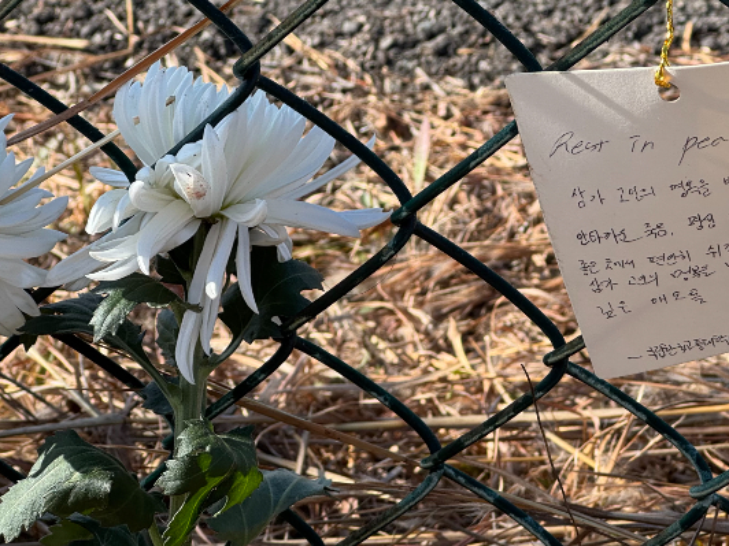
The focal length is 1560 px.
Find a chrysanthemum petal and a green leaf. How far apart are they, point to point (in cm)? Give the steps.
Chrysanthemum petal: at (322, 179), depth ≈ 42.3 cm
Green leaf: at (81, 325), depth ≈ 44.1 cm
Offset across the image ≈ 8.1 cm
Depth offset = 44.1 − 42.3 = 1.8 cm
Total distance = √(offset across the image² + depth offset²) = √(8.1² + 1.8²) = 8.3 cm
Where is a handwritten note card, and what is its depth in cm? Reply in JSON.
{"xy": [711, 204], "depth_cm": 45.4}
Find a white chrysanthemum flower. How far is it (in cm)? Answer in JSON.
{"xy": [208, 192], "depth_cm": 40.2}
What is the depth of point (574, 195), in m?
0.45
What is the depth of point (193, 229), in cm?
41.3
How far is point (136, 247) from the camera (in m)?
0.41
